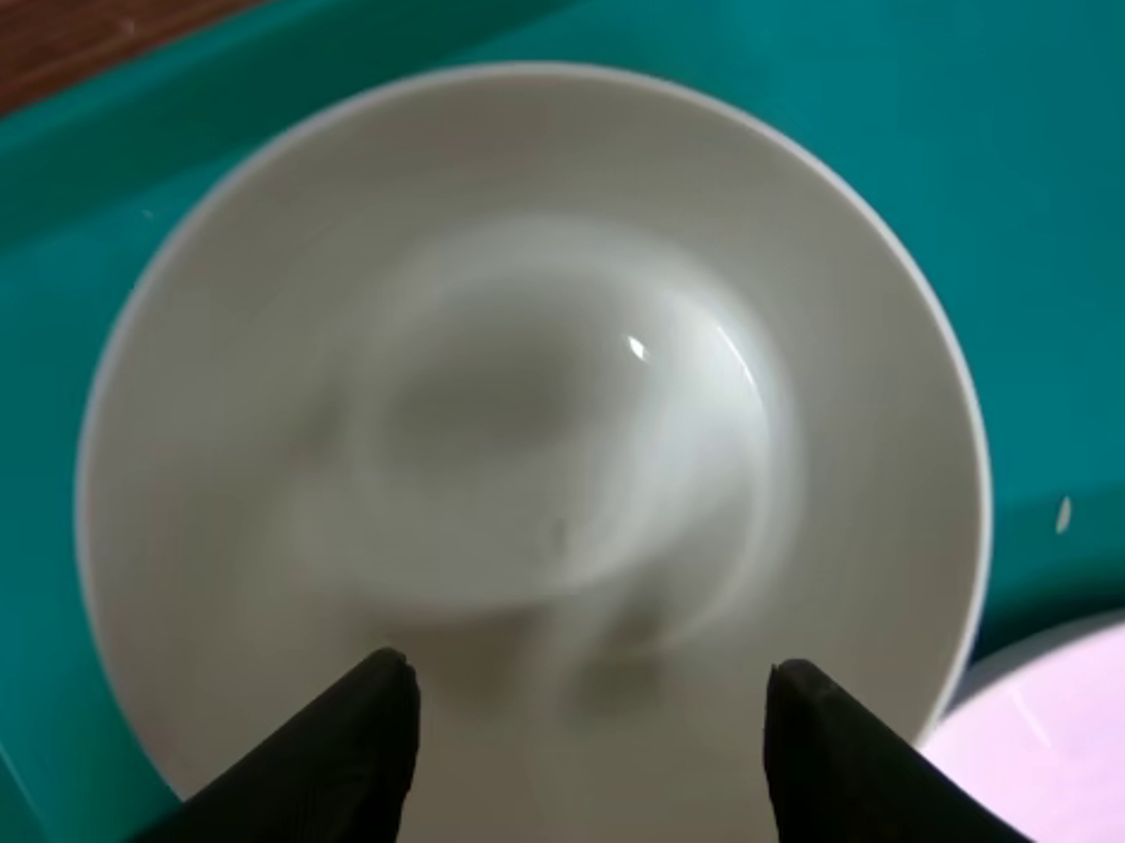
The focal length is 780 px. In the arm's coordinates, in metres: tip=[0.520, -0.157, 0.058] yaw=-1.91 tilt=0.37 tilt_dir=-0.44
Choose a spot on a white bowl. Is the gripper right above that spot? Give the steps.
White bowl: at (531, 426)
Where the gripper would land: (581, 566)
Offset right in the picture ≈ -0.009 m
Offset up in the picture ≈ 0.026 m
Picture right, in the arm's axes = (cos(yaw), sin(yaw)) = (cos(-1.91), sin(-1.91)) = (-0.333, -0.943)
Picture up, in the arm's axes = (-sin(yaw), cos(yaw)) = (0.943, -0.333)
Move = offset right · picture right + offset up · picture up = -0.009 · (-0.333, -0.943) + 0.026 · (0.943, -0.333) = (0.028, 0.000) m
New position = tip + move = (0.520, -0.157) + (0.028, 0.000) = (0.548, -0.157) m
Length of the move = √(0.028² + 0.000²) = 0.028 m
Lined up (within 0.02 m)? 0.028 ≥ 0.02, so no
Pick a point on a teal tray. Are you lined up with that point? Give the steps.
Teal tray: at (1030, 113)
Where the gripper would land: (581, 566)
Offset right in the picture ≈ 0.083 m
Offset up in the picture ≈ 0.086 m
Picture right, in the arm's axes = (cos(yaw), sin(yaw)) = (cos(-1.91), sin(-1.91)) = (-0.333, -0.943)
Picture up, in the arm's axes = (-sin(yaw), cos(yaw)) = (0.943, -0.333)
Move = offset right · picture right + offset up · picture up = 0.083 · (-0.333, -0.943) + 0.086 · (0.943, -0.333) = (0.053, -0.107) m
New position = tip + move = (0.520, -0.157) + (0.053, -0.107) = (0.573, -0.264) m
Length of the move = √(0.053² + (-0.107)²) = 0.119 m
Lined up (within 0.02 m)? 0.119 ≥ 0.02, so no
